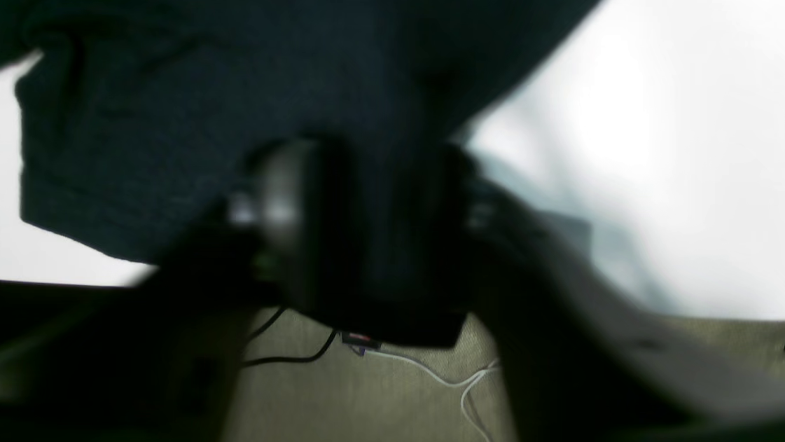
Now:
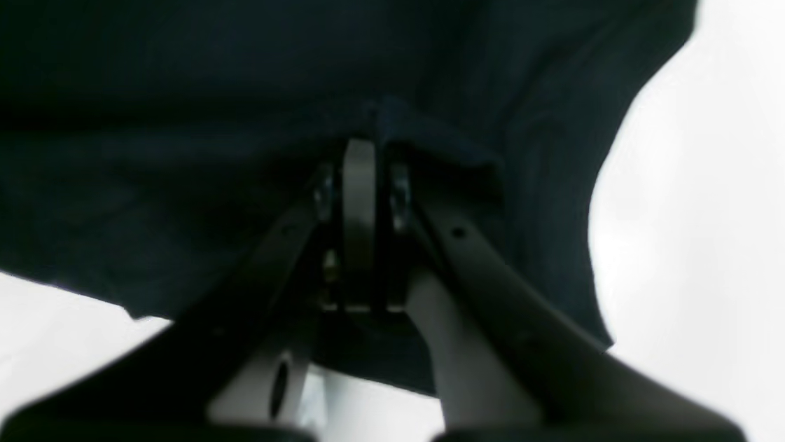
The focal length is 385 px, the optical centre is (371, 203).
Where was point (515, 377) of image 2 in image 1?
on the gripper
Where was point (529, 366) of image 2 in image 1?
on the gripper
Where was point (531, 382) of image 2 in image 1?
on the gripper
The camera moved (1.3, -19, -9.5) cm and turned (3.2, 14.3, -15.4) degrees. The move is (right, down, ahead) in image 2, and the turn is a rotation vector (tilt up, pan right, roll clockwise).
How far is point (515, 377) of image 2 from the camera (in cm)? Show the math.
Same point in image 1: it moves with the camera, so can't triangulate
Estimated depth: about 5.2 cm
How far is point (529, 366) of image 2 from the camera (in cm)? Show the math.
Same point in image 1: it moves with the camera, so can't triangulate
Estimated depth: about 5.3 cm
